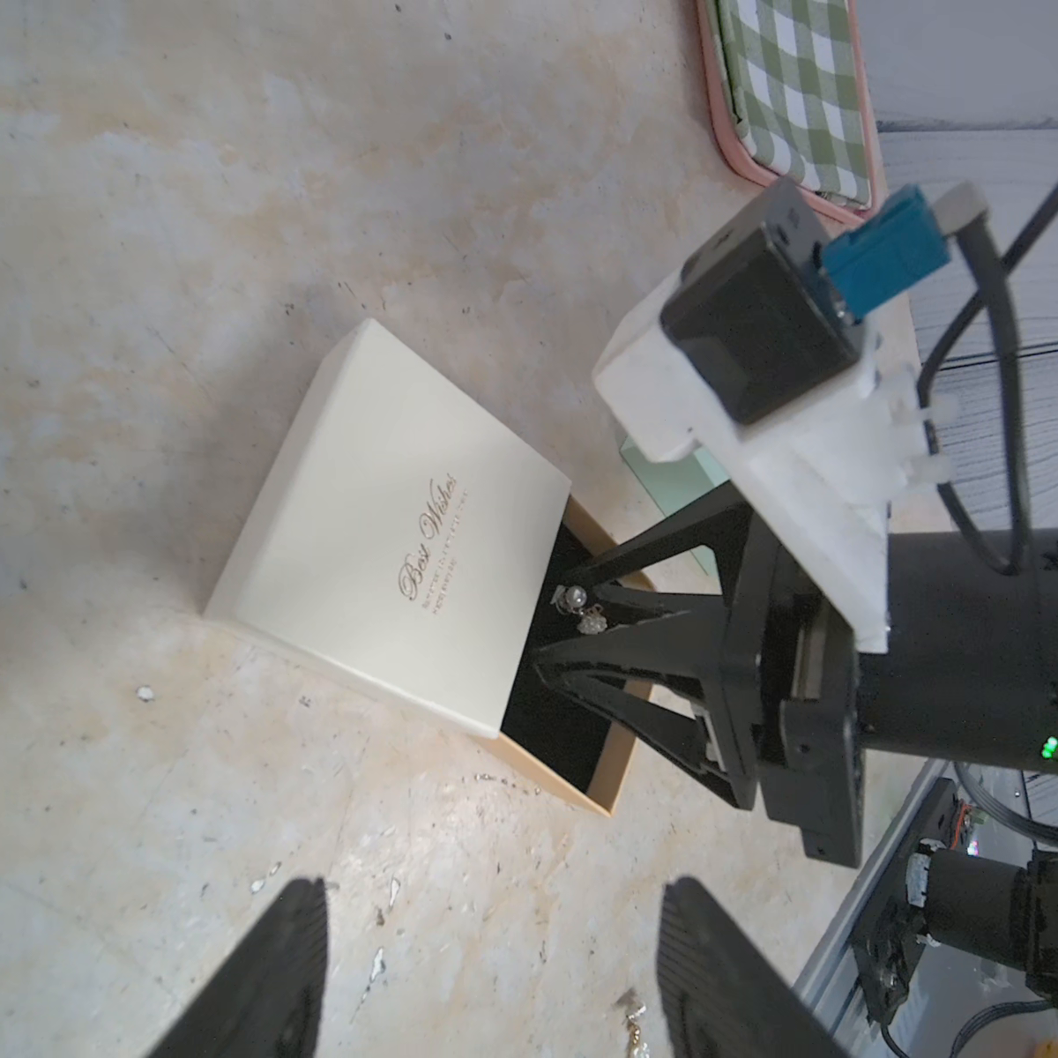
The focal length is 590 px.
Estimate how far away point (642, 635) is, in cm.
17.3
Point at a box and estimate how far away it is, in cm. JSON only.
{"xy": [400, 534], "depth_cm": 17.3}
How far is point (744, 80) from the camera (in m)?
0.367
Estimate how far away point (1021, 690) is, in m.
0.128
